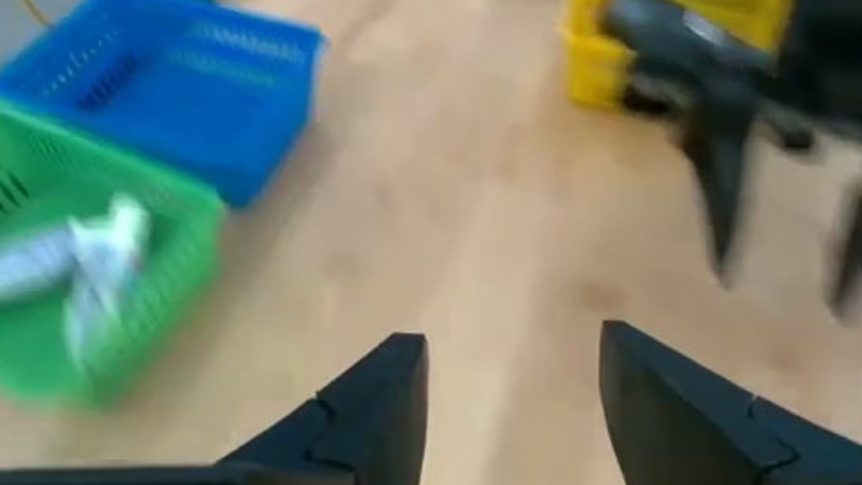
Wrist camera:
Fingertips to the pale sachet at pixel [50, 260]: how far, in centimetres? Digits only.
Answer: 27.8
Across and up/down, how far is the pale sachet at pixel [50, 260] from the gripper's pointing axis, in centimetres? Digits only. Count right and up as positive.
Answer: (-21.1, -5.4)
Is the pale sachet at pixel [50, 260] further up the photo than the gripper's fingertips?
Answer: yes
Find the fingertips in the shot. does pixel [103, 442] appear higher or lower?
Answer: lower
